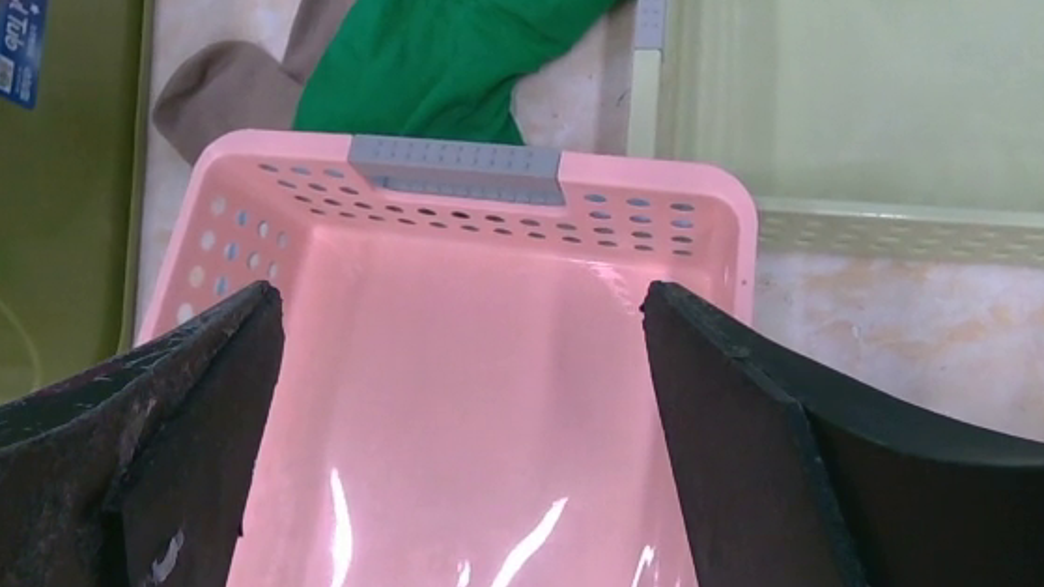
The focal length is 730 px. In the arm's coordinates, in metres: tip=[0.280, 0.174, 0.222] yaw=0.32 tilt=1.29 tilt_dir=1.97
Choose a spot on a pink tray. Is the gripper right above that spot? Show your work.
Pink tray: at (462, 479)
Spot straight below the gripper: (582, 407)
Error right in the picture ≈ -0.052 m
Error up in the picture ≈ -0.027 m
Picture right, in the arm's axes = (cos(yaw), sin(yaw)) = (cos(0.32), sin(0.32)) = (0.949, 0.315)
Picture up, in the arm's axes = (-sin(yaw), cos(yaw)) = (-0.315, 0.949)
Move = error right × picture right + error up × picture up = -0.052 × (0.949, 0.315) + (-0.027) × (-0.315, 0.949) = (-0.041, -0.042) m
New position = tip + move = (0.280, 0.174) + (-0.041, -0.042) = (0.239, 0.132) m
Length of the move = √((-0.041)² + (-0.042)²) = 0.059 m
Lined up (within 0.02 m)? 0.059 ≥ 0.02, so no
